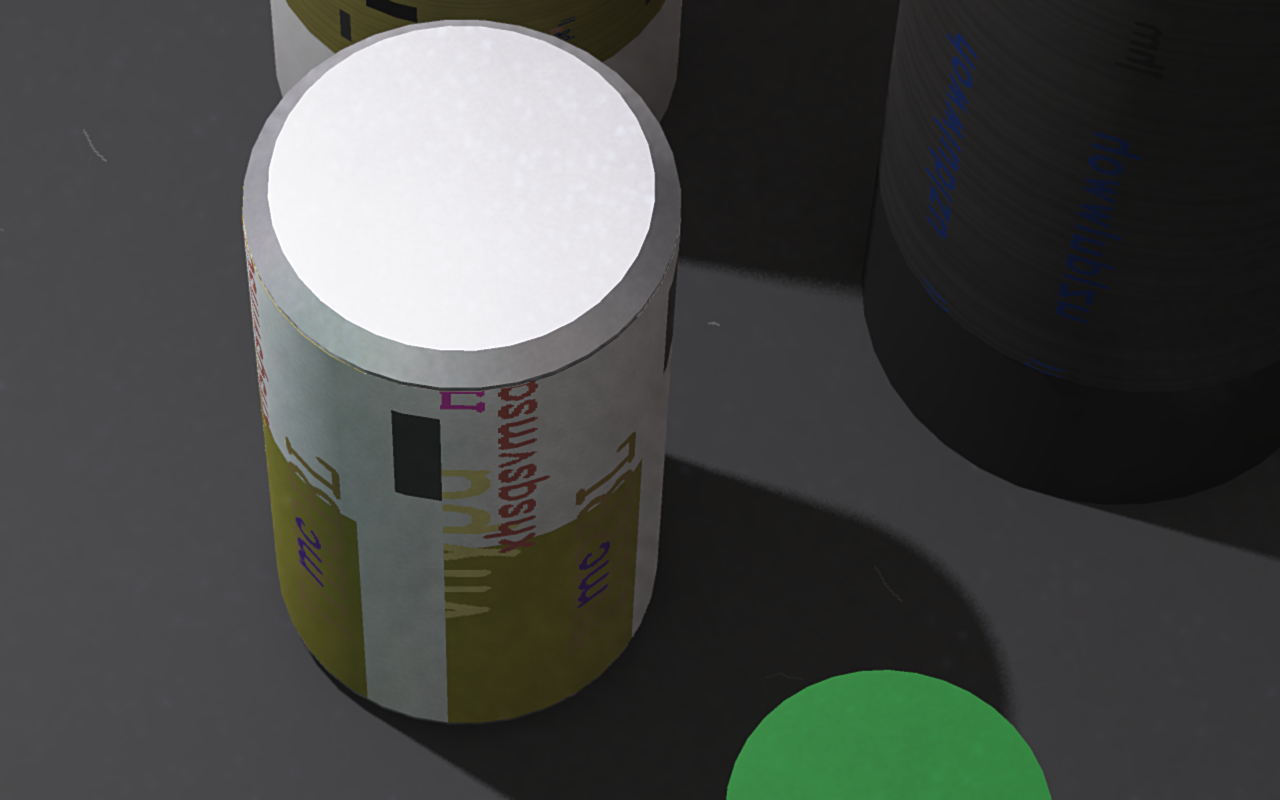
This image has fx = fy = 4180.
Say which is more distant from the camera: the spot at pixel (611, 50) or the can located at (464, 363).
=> The spot at pixel (611, 50)
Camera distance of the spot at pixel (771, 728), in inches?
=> 15.1 inches
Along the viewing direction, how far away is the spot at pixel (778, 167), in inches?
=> 30.5 inches
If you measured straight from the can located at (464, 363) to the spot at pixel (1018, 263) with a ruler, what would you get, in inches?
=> 4.5 inches
